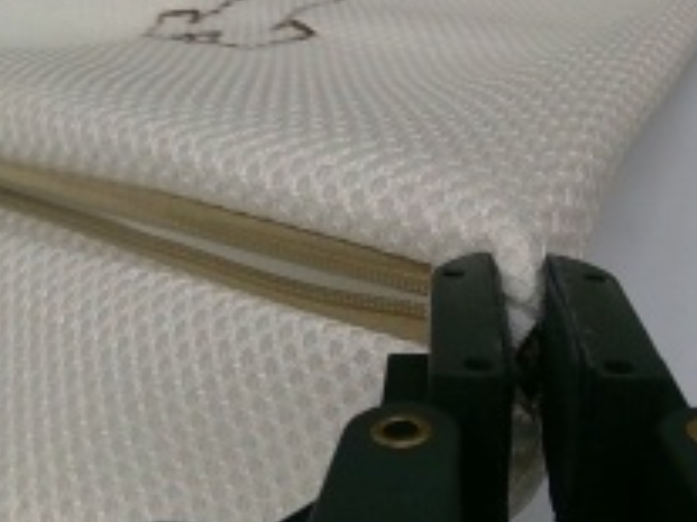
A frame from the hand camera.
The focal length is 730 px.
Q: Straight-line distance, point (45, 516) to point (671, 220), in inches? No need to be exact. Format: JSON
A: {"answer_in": 6}
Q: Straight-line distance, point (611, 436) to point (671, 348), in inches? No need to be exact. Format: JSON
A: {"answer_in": 4}
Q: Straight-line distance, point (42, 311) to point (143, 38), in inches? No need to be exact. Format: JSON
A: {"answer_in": 5}
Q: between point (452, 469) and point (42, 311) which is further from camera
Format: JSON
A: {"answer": "point (42, 311)"}
